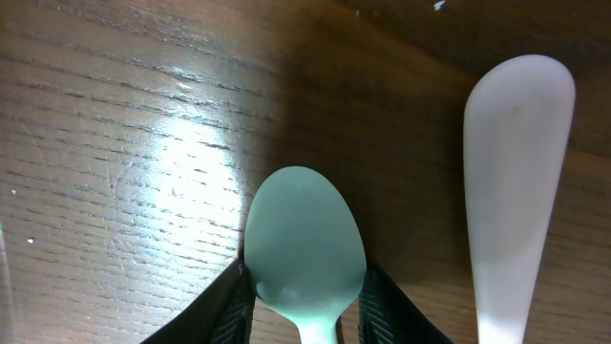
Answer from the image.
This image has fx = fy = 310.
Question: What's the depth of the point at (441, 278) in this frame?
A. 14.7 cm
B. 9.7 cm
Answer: B.

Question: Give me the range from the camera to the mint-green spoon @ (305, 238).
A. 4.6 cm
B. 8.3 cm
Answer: B.

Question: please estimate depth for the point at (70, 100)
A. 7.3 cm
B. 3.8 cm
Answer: A.

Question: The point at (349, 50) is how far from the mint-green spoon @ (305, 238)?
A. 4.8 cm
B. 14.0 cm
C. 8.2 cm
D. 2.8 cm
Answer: A.

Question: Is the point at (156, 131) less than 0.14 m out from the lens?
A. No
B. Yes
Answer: B.

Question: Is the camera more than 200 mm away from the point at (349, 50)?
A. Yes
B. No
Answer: B.

